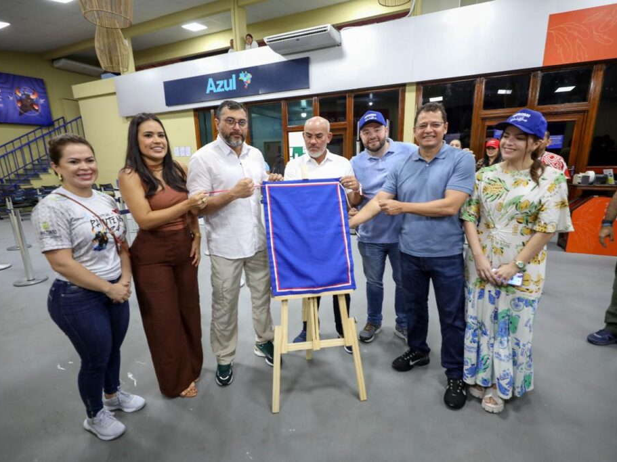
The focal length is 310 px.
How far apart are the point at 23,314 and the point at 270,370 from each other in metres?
2.82

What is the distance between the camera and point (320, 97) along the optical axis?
672cm

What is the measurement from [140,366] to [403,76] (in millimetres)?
6048

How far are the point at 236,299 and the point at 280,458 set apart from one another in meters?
0.91

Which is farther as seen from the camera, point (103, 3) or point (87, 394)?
point (103, 3)

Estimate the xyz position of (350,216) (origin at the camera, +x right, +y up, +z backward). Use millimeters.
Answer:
(302, 103, -2221)

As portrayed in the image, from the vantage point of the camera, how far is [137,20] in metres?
8.10

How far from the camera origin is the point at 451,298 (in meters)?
1.80

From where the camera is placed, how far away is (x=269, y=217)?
183cm

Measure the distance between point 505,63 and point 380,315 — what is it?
508 centimetres

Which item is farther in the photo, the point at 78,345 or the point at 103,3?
the point at 103,3

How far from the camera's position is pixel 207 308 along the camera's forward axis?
124 inches

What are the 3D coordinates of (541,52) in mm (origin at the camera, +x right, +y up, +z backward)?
(3711, 2849, -4938)

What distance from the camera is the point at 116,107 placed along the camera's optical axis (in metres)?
9.20

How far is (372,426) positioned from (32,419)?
199 centimetres

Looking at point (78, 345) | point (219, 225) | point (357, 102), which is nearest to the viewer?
point (78, 345)

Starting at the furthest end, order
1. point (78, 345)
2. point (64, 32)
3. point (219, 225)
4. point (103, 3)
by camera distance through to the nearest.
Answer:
1. point (64, 32)
2. point (103, 3)
3. point (219, 225)
4. point (78, 345)

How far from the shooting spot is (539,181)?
5.01 ft

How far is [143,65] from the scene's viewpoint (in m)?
10.4

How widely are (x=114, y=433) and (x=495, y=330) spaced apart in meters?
2.17

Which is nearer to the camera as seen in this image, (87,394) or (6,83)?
(87,394)

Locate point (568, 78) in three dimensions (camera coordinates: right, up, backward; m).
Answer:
(4.27, 2.52, -5.10)

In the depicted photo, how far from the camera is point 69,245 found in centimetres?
138
